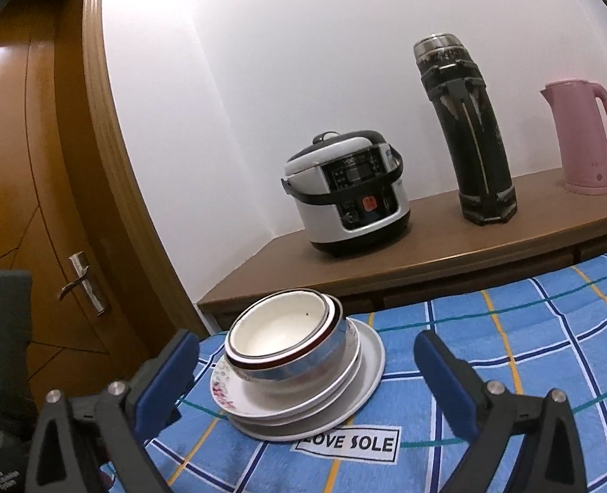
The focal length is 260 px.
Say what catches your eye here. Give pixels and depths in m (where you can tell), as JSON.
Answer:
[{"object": "plates", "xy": [368, 376], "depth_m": 0.242}, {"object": "nested bowls", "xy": [282, 342]}]

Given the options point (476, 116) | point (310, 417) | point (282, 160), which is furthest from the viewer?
point (282, 160)

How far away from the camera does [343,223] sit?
0.426 m

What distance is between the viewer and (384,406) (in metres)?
0.198

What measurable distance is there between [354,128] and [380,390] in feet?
2.116

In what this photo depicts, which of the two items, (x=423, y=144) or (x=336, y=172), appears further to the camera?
(x=423, y=144)

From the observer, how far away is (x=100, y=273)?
501 mm

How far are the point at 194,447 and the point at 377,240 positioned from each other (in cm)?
41.2

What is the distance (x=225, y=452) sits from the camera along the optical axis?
19.6 cm

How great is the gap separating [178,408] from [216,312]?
253 mm

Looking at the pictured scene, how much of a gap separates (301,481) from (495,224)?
1.434ft

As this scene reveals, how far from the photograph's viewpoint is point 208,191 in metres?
0.631

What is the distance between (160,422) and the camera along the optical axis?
6.6 cm

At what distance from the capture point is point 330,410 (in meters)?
0.210

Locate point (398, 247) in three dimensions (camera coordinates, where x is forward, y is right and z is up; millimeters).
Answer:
(416, 157, -1)

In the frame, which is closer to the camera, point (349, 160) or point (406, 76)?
point (349, 160)

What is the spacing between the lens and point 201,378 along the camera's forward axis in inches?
13.10

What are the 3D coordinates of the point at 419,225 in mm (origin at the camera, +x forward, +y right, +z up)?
(471, 224, 41)
